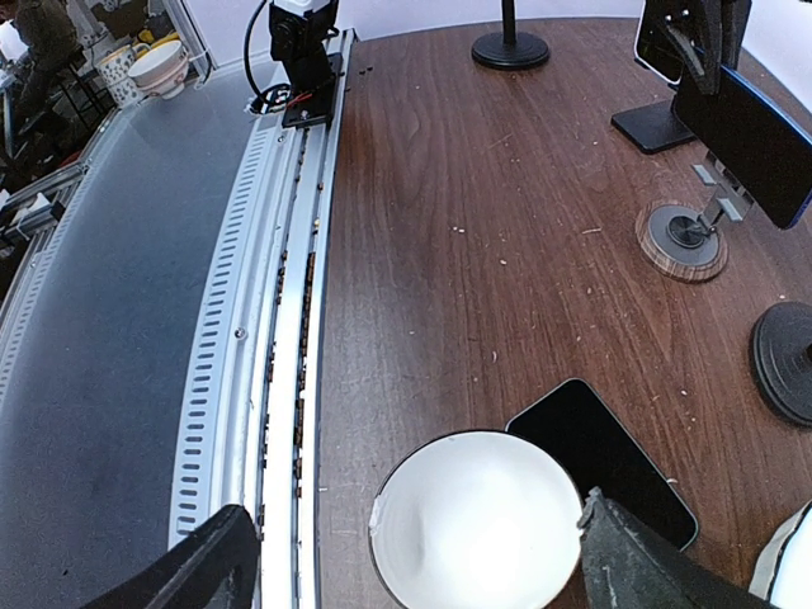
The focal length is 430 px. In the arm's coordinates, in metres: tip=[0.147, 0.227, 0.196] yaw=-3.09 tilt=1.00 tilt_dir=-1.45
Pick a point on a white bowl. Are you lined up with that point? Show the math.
White bowl: pixel (470, 520)
Going straight down, the gripper lands at: (451, 543)
Gap right in the picture ≈ 0.011 m
Gap up in the picture ≈ 0.011 m
Picture right, in the arm's axes = (cos(yaw), sin(yaw)) = (cos(-3.09), sin(-3.09)) = (-0.999, -0.052)
Picture up, in the arm's axes = (-sin(yaw), cos(yaw)) = (0.052, -0.999)
Move = gap right × picture right + gap up × picture up = 0.011 × (-0.999, -0.052) + 0.011 × (0.052, -0.999) = (-0.010, -0.012) m
Target = tip + move = (0.147, 0.227) + (-0.010, -0.012) = (0.137, 0.215) m
Distance to move = √((-0.010)² + (-0.012)²) = 0.016 m
Lined up (within 0.02 m)? 0.016 < 0.02, so yes
